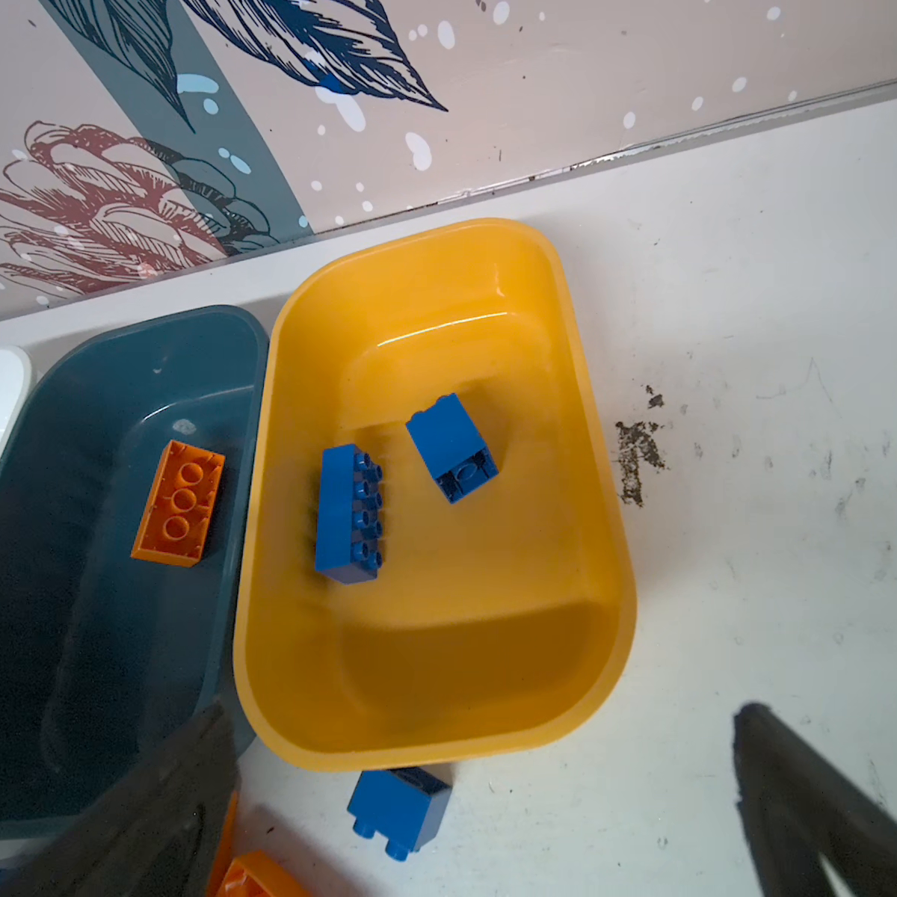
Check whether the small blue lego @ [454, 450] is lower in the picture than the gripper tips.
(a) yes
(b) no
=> (b)
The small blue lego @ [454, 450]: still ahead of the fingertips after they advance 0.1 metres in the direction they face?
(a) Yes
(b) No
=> (a)
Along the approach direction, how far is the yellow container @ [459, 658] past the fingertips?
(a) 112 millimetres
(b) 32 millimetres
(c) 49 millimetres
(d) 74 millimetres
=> (a)
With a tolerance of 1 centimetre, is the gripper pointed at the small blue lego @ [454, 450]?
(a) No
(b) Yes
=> (a)
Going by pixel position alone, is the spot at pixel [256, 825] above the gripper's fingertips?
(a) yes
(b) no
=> (b)
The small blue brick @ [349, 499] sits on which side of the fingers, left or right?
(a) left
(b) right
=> (a)
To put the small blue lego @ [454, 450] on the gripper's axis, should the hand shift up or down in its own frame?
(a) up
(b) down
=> (b)
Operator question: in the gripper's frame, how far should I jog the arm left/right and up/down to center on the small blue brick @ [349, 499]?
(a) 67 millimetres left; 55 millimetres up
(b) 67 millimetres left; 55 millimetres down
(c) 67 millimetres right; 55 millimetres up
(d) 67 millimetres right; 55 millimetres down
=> (b)
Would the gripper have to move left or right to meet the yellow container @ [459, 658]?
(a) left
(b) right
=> (a)
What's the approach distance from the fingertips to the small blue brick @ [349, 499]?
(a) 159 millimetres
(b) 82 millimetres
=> (a)
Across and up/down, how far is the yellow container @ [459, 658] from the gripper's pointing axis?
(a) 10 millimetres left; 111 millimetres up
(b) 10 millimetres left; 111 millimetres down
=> (b)
